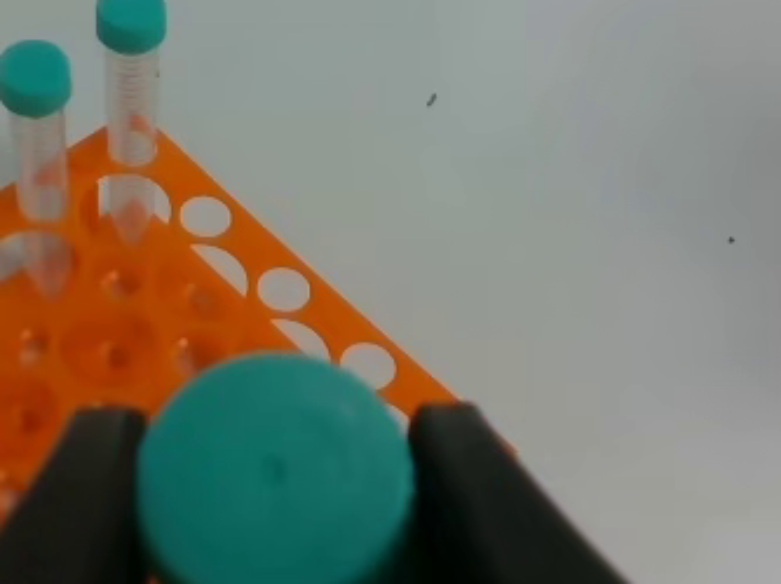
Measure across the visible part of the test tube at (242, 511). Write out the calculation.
Actual span: about 1.9 cm
Edges: (137, 511), (413, 511)
Apparent span = 413 - 137 = 276 px
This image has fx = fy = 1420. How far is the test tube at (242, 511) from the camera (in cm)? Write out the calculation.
Distance = focal length * actual span / apparent span = 1420 * 1.9 / 276 = 9.8 cm
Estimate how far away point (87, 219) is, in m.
0.449
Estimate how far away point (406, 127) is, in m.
0.508
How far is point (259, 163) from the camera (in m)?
0.491
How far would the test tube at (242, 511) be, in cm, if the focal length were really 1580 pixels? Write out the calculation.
Distance = focal length * actual span / apparent span = 1580 * 1.9 / 276 = 10.9 cm
